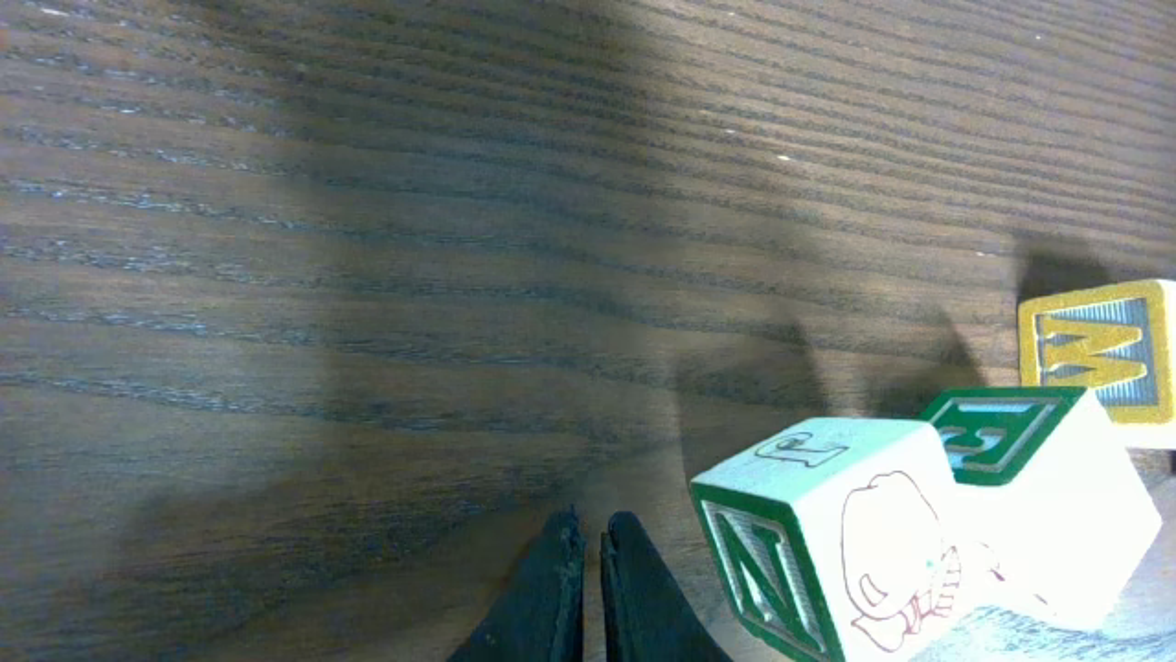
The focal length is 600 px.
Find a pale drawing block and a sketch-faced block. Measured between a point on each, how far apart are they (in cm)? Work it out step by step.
Pale drawing block: pixel (1055, 502), depth ≈ 9.9 cm
Sketch-faced block: pixel (822, 506), depth ≈ 8.2 cm
Difference in the image plane ≈ 4.7 cm
Depth difference = 9.9 − 8.2 = 1.7 cm
Straight-line distance = √(difference in the image plane² + depth difference²) = √(4.7² + 1.7²) = 5.0 cm
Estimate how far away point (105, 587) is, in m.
0.077
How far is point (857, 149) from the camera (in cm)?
13.3
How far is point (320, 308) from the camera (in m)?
0.089
